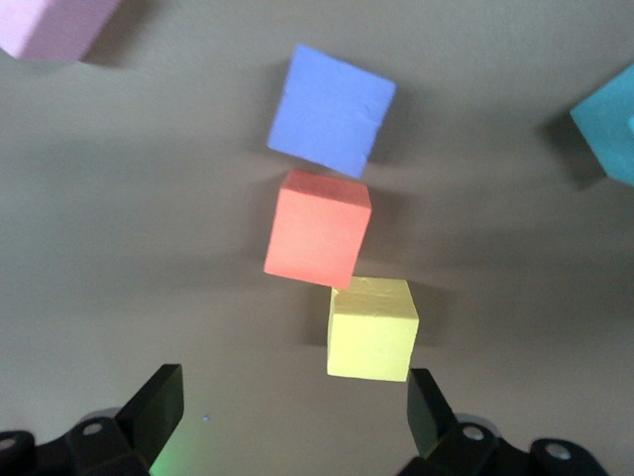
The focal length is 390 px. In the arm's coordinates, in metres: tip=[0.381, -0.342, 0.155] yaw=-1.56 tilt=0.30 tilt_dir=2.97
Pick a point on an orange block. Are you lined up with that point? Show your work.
Orange block: at (318, 226)
Where the gripper would land: (313, 275)
Offset right in the picture ≈ 0.004 m
Offset up in the picture ≈ 0.036 m
Picture right, in the arm's axes = (cos(yaw), sin(yaw)) = (cos(-1.56), sin(-1.56)) = (0.011, -1.000)
Picture up, in the arm's axes = (-sin(yaw), cos(yaw)) = (1.000, 0.011)
Move = offset right × picture right + offset up × picture up = 0.004 × (0.011, -1.000) + 0.036 × (1.000, 0.011) = (0.036, -0.004) m
Goal = tip + move = (0.381, -0.342) + (0.036, -0.004) = (0.417, -0.346) m
Length of the move = √(0.036² + (-0.004)²) = 0.036 m
Lined up (within 0.02 m)? 0.036 ≥ 0.02, so no
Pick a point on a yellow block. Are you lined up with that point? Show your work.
Yellow block: at (370, 328)
Where the gripper would land: (313, 275)
Offset right in the picture ≈ 0.040 m
Offset up in the picture ≈ -0.042 m
Picture right, in the arm's axes = (cos(yaw), sin(yaw)) = (cos(-1.56), sin(-1.56)) = (0.011, -1.000)
Picture up, in the arm's axes = (-sin(yaw), cos(yaw)) = (1.000, 0.011)
Move = offset right × picture right + offset up × picture up = 0.040 × (0.011, -1.000) + (-0.042) × (1.000, 0.011) = (-0.042, -0.040) m
Goal = tip + move = (0.381, -0.342) + (-0.042, -0.040) = (0.339, -0.382) m
Length of the move = √((-0.042)² + (-0.040)²) = 0.058 m
Lined up (within 0.02 m)? 0.058 ≥ 0.02, so no
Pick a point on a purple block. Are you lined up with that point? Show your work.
Purple block: at (61, 25)
Where the gripper would land: (313, 275)
Offset right in the picture ≈ -0.148 m
Offset up in the picture ≈ 0.158 m
Picture right, in the arm's axes = (cos(yaw), sin(yaw)) = (cos(-1.56), sin(-1.56)) = (0.011, -1.000)
Picture up, in the arm's axes = (-sin(yaw), cos(yaw)) = (1.000, 0.011)
Move = offset right × picture right + offset up × picture up = -0.148 × (0.011, -1.000) + 0.158 × (1.000, 0.011) = (0.156, 0.150) m
Goal = tip + move = (0.381, -0.342) + (0.156, 0.150) = (0.537, -0.192) m
Length of the move = √(0.156² + 0.150²) = 0.216 m
Lined up (within 0.02 m)? 0.216 ≥ 0.02, so no
